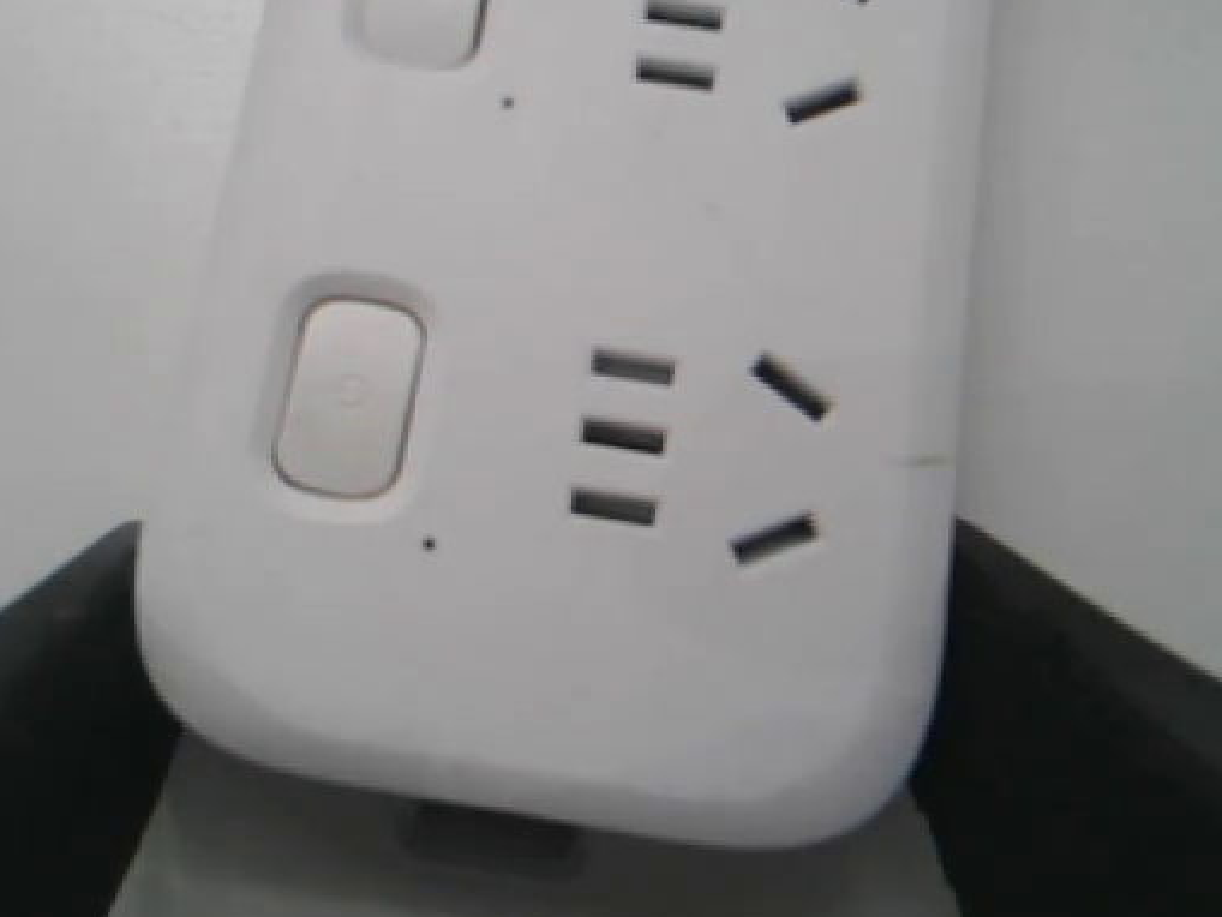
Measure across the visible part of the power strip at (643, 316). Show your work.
True size: about 6.5 cm
Edge pixels: (206, 284), (958, 339)
Size in the image = sqrt((958 - 206)^2 + (339 - 284)^2) = 754 px
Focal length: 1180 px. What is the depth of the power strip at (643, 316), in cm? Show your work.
Depth = focal length * true size / size in the image = 1180 * 6.5 / 754 = 10.2 cm
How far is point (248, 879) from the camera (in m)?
0.121
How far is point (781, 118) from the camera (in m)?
0.105
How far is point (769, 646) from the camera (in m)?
0.094
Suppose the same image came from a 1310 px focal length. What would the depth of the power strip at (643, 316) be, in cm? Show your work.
Depth = focal length * true size / size in the image = 1310 * 6.5 / 754 = 11.3 cm
